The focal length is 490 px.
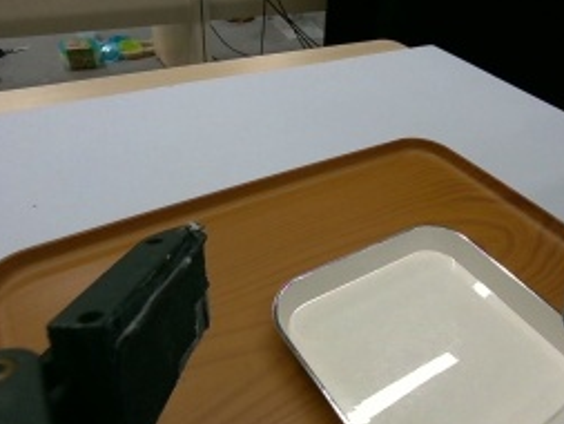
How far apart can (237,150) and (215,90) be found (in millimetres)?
130

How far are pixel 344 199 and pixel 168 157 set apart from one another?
163mm

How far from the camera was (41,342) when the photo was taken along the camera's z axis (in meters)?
0.285

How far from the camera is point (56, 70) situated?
2.363m

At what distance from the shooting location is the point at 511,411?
247mm

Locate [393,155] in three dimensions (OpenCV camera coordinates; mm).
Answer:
(107, -54, 453)

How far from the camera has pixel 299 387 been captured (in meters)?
0.261

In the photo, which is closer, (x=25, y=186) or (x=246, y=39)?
(x=25, y=186)

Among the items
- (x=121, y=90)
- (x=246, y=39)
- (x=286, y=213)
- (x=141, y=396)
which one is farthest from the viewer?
(x=246, y=39)

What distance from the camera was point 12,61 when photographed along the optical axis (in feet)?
7.877

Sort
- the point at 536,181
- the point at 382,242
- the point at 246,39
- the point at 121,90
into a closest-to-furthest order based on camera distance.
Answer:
the point at 382,242 → the point at 536,181 → the point at 121,90 → the point at 246,39

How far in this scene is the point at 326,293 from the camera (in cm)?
31.2

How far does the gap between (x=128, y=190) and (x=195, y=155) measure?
0.071 meters

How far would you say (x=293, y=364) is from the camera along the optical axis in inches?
10.71

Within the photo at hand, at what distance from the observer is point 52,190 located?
0.404 m

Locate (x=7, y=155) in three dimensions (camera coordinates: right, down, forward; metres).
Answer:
(-0.227, -0.048, 0.441)

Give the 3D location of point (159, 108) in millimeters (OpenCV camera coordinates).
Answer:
(-123, -106, 518)

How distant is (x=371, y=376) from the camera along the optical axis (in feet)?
0.873

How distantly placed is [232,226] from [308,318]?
0.102m

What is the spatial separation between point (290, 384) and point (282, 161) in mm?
230

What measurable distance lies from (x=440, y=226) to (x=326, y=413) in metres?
0.159

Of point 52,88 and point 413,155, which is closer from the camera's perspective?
point 413,155
